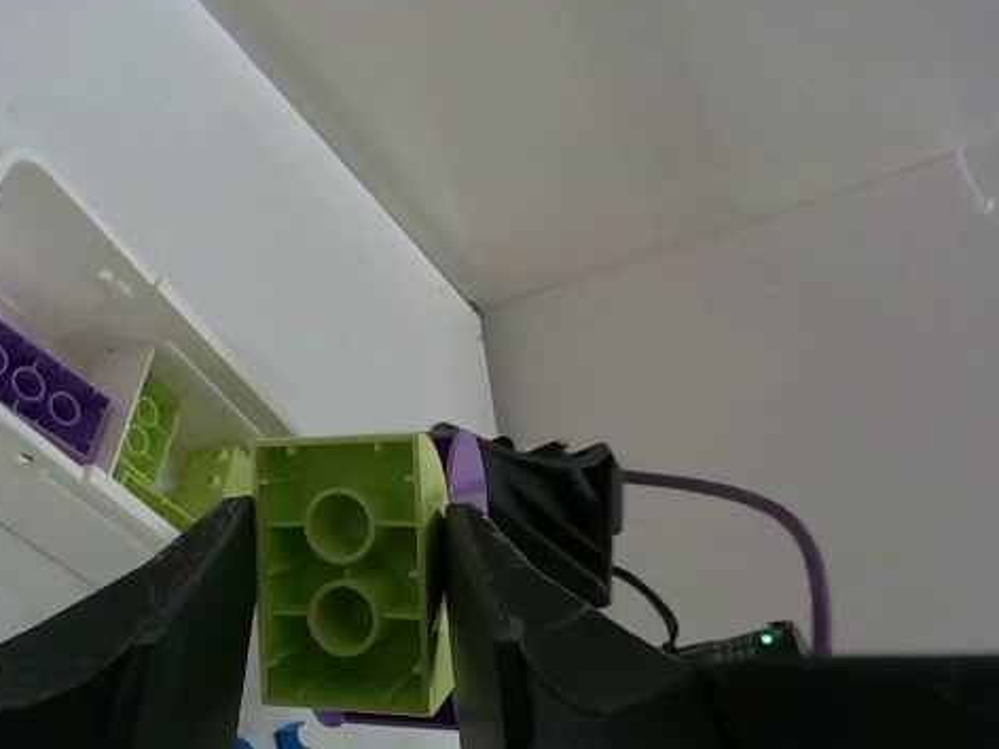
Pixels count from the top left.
How wide is the green brick located at (346, 506), so I know how far to open the claw in centimetres? Round it. Answer: About 3 centimeters
Report the longest visible dimension of the green brick located at (346, 506). Give it in centimetres. Round it. Answer: About 4 centimeters
